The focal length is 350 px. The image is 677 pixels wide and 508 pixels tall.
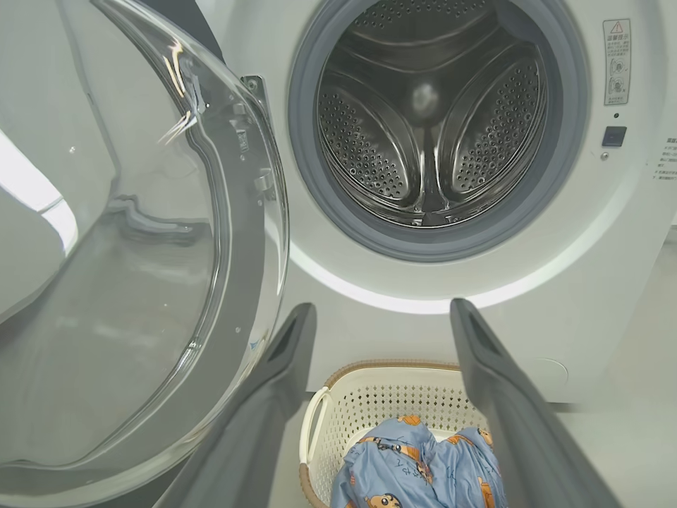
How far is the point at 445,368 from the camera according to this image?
1.646ft

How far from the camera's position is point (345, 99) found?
15.88 inches

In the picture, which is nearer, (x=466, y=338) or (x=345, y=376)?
(x=466, y=338)

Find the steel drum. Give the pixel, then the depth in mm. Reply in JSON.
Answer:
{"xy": [428, 120], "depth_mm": 411}

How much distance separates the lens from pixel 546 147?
0.37 m

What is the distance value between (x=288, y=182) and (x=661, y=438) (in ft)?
2.36

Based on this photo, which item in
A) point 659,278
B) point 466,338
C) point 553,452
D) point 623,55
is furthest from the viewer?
point 659,278

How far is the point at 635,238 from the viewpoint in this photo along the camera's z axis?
380mm

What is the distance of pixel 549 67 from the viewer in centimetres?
33.6

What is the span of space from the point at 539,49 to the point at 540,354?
0.41 m

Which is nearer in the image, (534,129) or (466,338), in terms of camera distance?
(466,338)

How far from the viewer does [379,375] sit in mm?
523

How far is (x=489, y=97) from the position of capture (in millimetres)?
378

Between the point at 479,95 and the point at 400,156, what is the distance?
11.3 centimetres

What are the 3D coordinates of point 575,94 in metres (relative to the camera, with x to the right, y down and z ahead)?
(0.248, -0.168, 0.341)

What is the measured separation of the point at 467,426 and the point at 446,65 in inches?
19.85

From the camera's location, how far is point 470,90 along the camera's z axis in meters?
0.38

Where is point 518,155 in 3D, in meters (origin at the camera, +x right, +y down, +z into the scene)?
(0.215, -0.118, 0.396)
